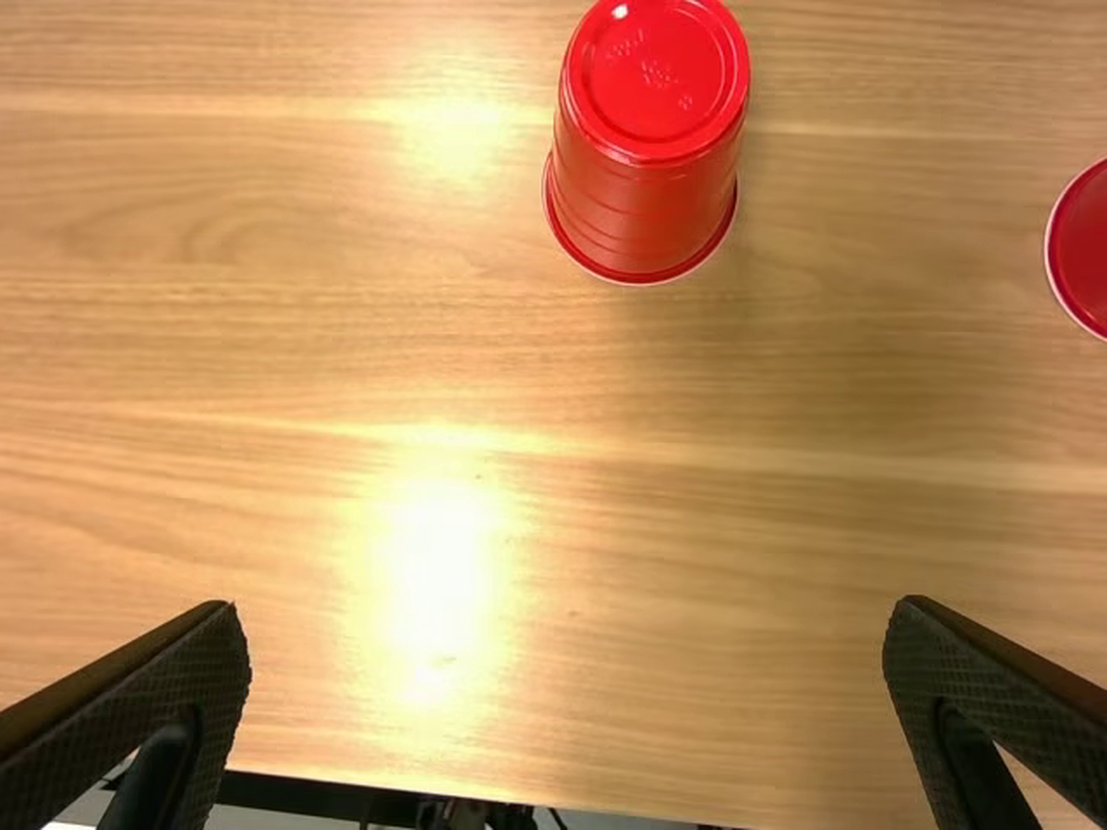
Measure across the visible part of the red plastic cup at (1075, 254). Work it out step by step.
Actual size ≈ 7.0 cm
Endpoints: (1075, 177), (1075, 320)
Apparent size = 320 − 177 = 143 px
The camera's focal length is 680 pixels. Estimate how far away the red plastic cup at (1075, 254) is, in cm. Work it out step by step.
Depth = focal length × actual size / apparent size = 680 × 7.0 / 143 = 33.3 cm
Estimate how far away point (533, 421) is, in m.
0.340
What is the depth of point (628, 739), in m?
0.334
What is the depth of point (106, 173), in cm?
35.5
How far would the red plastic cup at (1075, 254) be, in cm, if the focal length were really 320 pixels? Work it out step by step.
Depth = focal length × actual size / apparent size = 320 × 7.0 / 143 = 15.7 cm
